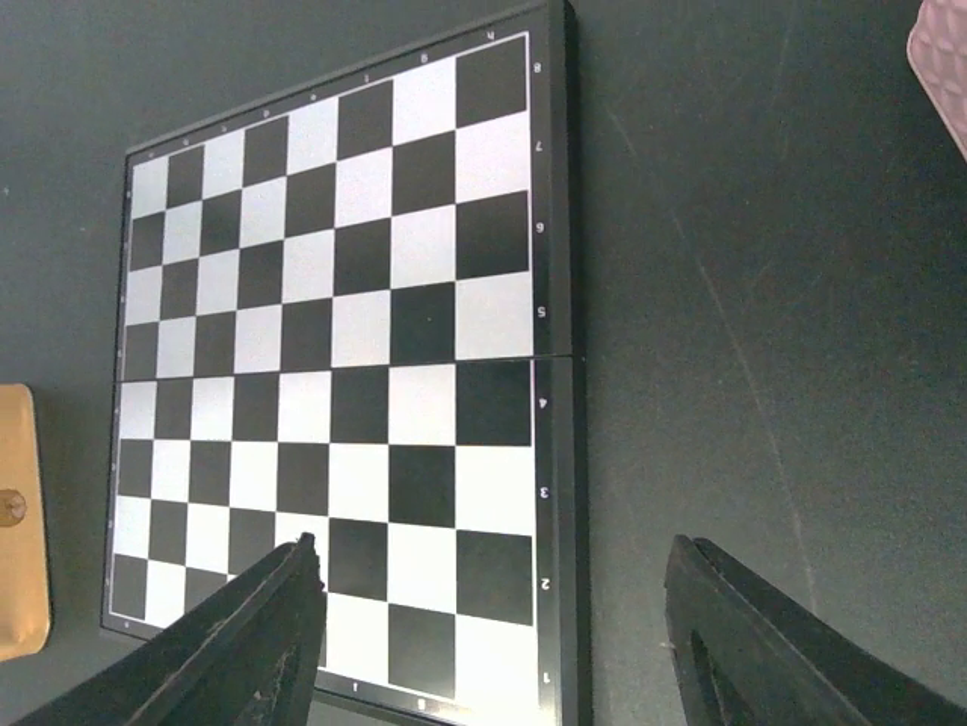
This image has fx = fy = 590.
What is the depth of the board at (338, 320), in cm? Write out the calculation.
True size ≈ 27.5 cm
Edges: (338, 74), (338, 698)
Apparent size = 698 - 74 = 624 px
Depth = focal length * true size / apparent size = 590 * 27.5 / 624 = 26.0 cm
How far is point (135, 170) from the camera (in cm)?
34.7
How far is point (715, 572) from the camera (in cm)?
7.6
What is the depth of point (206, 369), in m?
0.300
